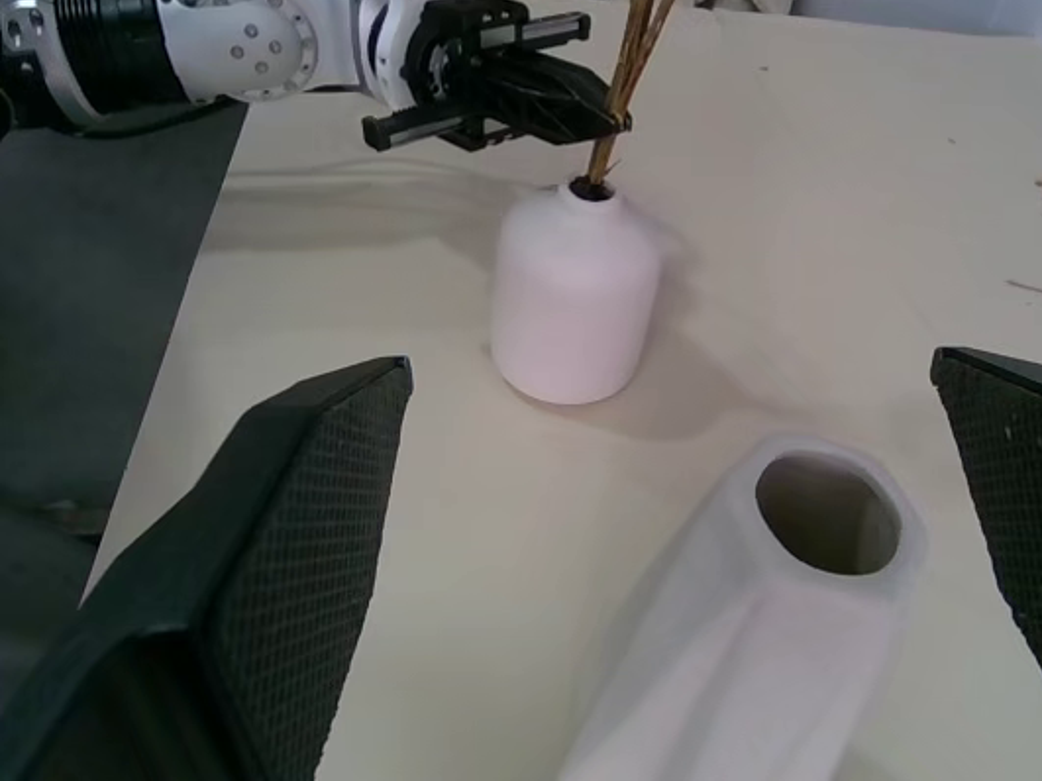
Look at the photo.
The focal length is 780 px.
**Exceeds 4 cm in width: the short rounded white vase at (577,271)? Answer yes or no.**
yes

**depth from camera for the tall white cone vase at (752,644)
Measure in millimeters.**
164 mm from the camera.

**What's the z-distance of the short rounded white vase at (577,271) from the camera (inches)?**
I'd estimate 12.5 in.

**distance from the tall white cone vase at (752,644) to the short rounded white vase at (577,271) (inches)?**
Just about 7.1 in.

